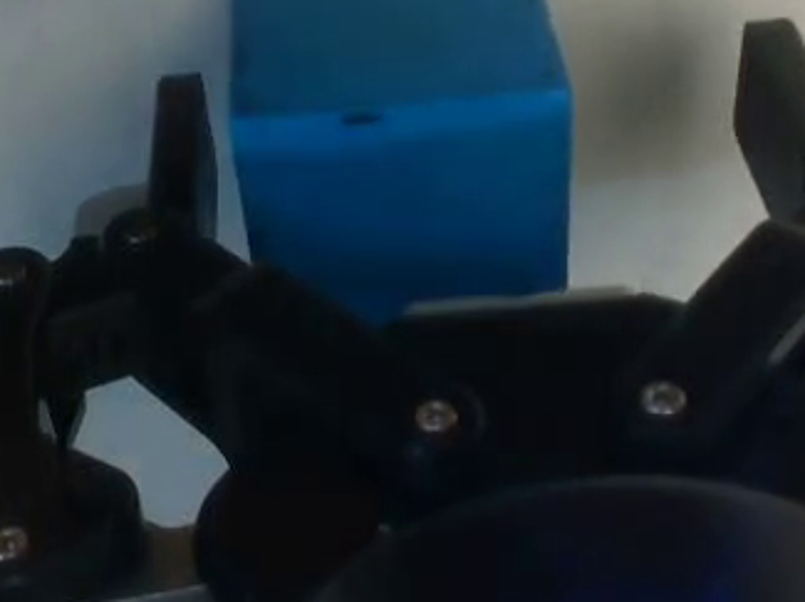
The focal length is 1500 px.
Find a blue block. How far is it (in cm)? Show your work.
Pixel: (400, 82)
Endpoints: (236, 149), (571, 112)
Size in pixels = sqrt((571 - 236)^2 + (149 - 112)^2) = 337 px
Physical size: about 4.8 cm
Depth = focal length * physical size / size in pixels = 1500 * 4.8 / 337 = 21.4 cm
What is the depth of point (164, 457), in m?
0.342
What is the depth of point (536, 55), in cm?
21.9
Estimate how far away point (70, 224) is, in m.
0.294
